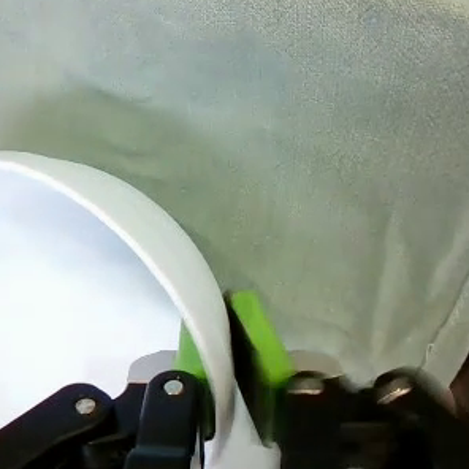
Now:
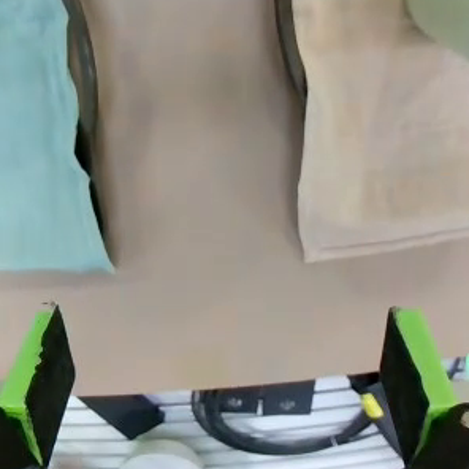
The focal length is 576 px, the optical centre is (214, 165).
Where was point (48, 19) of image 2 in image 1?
hidden
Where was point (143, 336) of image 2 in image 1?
out of view
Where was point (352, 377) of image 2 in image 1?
out of view
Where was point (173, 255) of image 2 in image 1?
out of view
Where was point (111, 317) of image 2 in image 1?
out of view
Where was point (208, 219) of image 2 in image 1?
out of view
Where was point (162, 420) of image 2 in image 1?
out of view
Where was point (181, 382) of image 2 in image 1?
out of view
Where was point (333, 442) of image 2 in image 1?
out of view
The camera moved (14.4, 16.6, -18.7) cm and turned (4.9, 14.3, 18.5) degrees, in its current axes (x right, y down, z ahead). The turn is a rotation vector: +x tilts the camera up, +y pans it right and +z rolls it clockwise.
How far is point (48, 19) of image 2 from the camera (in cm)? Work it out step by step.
Match in image 1: hidden, so can't triangulate
Estimated depth ~ 35.2 cm
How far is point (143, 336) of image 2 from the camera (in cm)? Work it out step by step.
Match in image 1: out of view, so can't triangulate
Estimated depth ~ 45.2 cm
